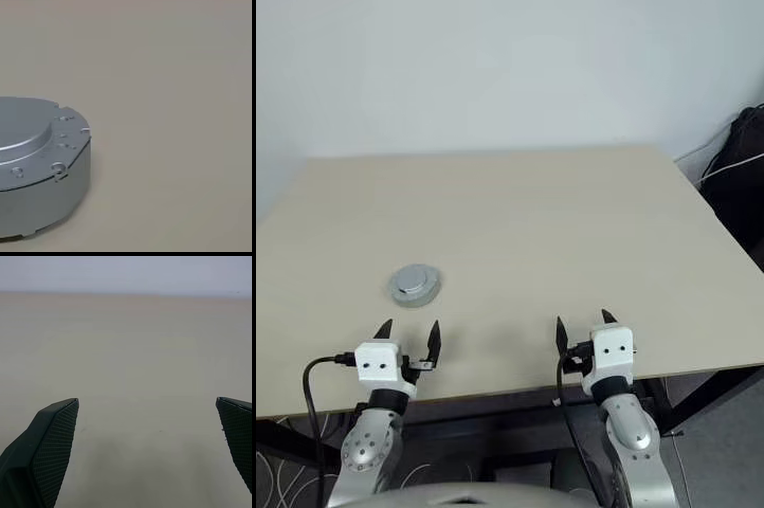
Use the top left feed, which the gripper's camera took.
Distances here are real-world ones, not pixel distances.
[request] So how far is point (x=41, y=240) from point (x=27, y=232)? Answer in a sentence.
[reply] A straight line from point (x=41, y=240) to point (x=27, y=232) would be 1.3 centimeters long.
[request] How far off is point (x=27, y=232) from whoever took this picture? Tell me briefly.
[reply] The camera is separated from point (x=27, y=232) by 19.9 centimeters.
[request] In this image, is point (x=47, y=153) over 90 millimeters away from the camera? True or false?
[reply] true
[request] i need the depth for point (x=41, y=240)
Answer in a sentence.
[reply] Relative to the camera, point (x=41, y=240) sits at a depth of 21.0 centimeters.
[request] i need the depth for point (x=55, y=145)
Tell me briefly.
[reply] Looking through the camera, point (x=55, y=145) is about 21.0 centimeters away.
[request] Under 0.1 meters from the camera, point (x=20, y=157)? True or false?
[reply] false
